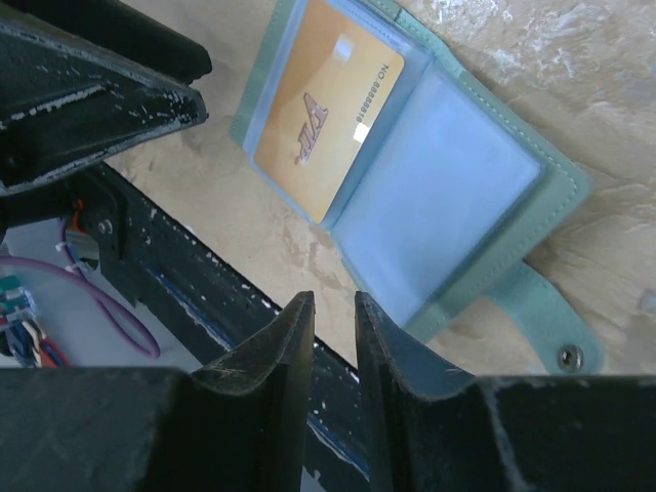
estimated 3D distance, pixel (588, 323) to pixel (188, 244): 260 millimetres.
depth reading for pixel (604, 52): 123 millimetres.
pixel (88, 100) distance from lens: 148 millimetres.
